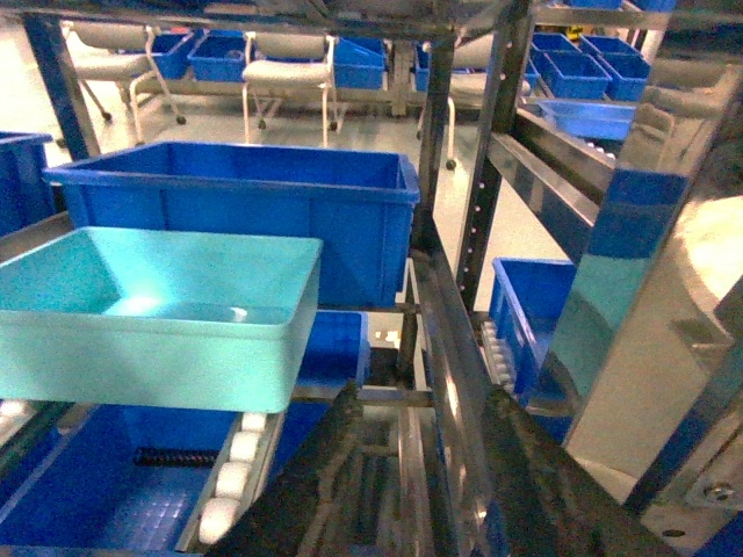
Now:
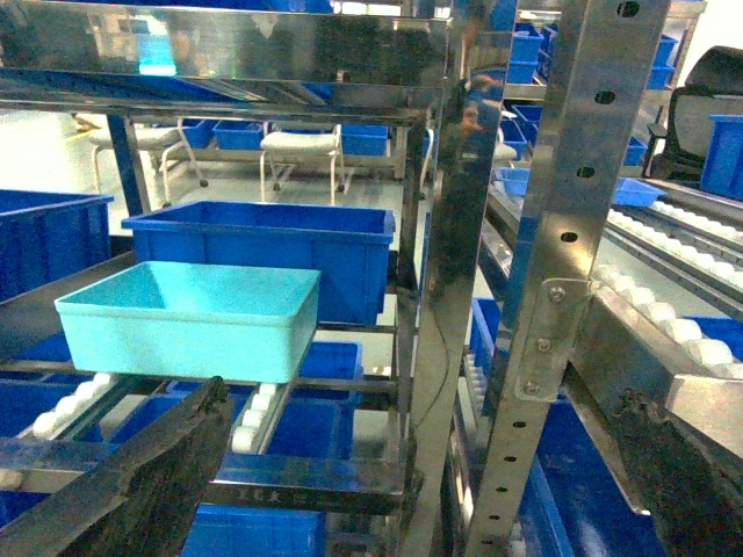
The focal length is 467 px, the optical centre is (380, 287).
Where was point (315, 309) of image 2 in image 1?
[315, 291]
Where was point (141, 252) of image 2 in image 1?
[76, 214]
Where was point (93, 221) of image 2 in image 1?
[24, 166]
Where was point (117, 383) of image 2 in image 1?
[40, 411]
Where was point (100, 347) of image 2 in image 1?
[5, 366]
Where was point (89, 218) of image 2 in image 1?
[18, 163]
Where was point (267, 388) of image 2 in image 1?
[253, 420]
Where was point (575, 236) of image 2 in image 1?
out of view
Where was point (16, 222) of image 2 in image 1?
out of view
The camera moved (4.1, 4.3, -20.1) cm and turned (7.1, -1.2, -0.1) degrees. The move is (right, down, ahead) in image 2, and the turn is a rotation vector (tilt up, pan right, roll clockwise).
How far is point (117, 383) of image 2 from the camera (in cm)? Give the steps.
In image 1: (40, 411)
Lens distortion: small
With the camera's turn undone = (40, 411) rotated by (-7.1, 1.2, 0.1) degrees = (41, 472)
Disparity in y = 472 - 383 = 89 px
Pixels from centre = 472 - 287 = 185 px
Depth = (focal length * move down - pixels from centre * move ahead) / disparity = (467 * 4.3 - 185 * (-20.1)) / 89 = (2008.1 - (-3718.5)) / 89 = 5726.6 / 89 = 64.3 cm
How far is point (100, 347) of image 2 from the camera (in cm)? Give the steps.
In image 1: (5, 366)
Lens distortion: small
With the camera's turn undone = (5, 366) rotated by (-7.1, 1.2, 0.1) degrees = (10, 425)
Disparity in x = 10 - 100 = -90 px
Pixels from centre = 10 - 380 = -370 px
Depth = (focal length * move right - pixels from centre * move ahead) / disparity = (467 * 4.1 - (-370) * (-20.1)) / (-90) = (1914.7 - 7437) / (-90) = -5522.3 / (-90) = 61.4 cm
